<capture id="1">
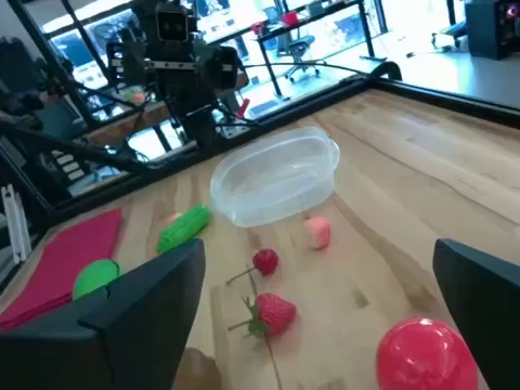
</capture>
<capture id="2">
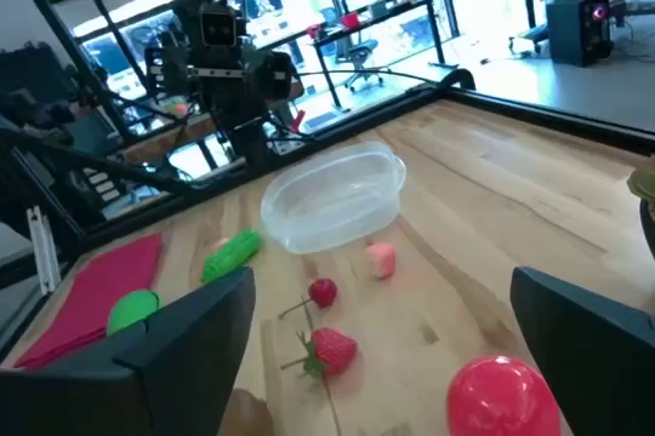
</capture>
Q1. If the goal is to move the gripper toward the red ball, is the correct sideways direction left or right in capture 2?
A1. right

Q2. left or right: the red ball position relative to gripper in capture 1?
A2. right

